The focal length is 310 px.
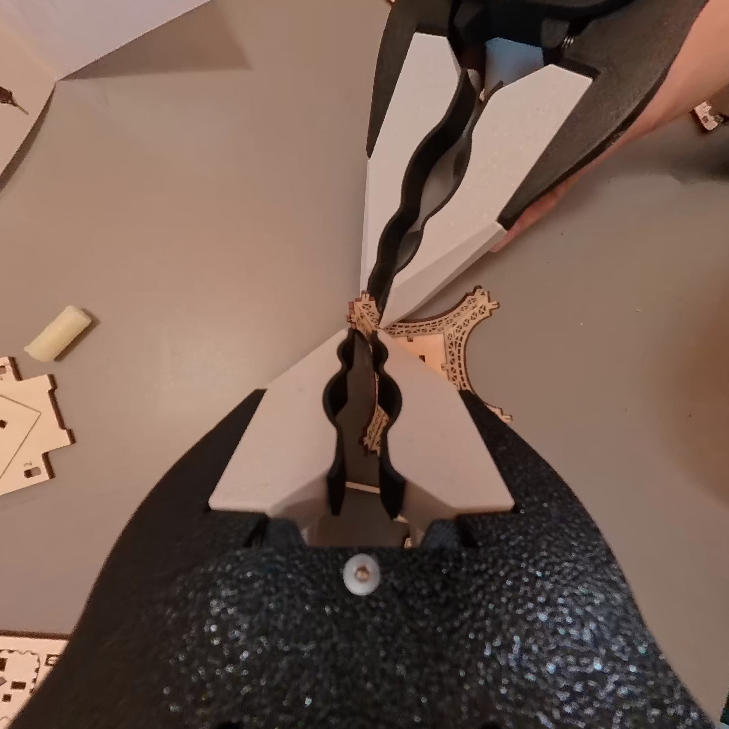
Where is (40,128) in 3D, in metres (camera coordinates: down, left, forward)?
(-0.109, 0.149, 0.141)

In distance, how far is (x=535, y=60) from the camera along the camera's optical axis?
0.354ft

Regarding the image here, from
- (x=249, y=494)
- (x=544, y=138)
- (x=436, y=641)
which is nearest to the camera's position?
(x=436, y=641)

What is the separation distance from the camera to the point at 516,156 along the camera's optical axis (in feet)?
0.319

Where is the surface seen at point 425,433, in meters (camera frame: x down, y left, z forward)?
(0.018, -0.016, 0.082)

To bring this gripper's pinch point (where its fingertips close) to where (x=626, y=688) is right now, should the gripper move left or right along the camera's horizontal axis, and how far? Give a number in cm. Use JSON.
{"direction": "right", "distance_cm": 3.4}

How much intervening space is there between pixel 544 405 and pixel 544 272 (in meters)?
0.080

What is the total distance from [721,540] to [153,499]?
0.319 metres

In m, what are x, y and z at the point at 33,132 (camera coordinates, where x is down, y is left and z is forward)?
(-0.107, 0.152, 0.141)

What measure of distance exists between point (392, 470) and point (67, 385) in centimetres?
15.9

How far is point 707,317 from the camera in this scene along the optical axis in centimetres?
20.3

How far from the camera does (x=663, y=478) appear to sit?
0.193m

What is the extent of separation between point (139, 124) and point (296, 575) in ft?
0.674

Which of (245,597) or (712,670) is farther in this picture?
(712,670)

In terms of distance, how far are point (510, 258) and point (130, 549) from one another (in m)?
0.203

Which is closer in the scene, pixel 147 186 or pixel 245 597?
pixel 245 597

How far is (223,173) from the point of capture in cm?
15.5

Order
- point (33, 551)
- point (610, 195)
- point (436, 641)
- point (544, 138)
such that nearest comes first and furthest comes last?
1. point (436, 641)
2. point (544, 138)
3. point (33, 551)
4. point (610, 195)

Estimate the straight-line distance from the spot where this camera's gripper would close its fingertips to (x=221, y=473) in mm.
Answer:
97

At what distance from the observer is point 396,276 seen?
12.6 centimetres

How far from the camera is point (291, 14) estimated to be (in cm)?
16.3

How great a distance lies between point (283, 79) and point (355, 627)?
0.225 m

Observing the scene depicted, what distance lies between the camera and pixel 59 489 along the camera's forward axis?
5.43 inches

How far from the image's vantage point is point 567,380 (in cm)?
18.4

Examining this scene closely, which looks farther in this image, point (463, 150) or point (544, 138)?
point (463, 150)

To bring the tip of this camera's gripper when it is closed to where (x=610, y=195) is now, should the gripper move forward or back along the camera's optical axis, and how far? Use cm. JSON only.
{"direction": "forward", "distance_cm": 4.0}

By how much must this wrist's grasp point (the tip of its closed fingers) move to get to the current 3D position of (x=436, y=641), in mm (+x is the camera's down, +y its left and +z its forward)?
(53, -10, -110)
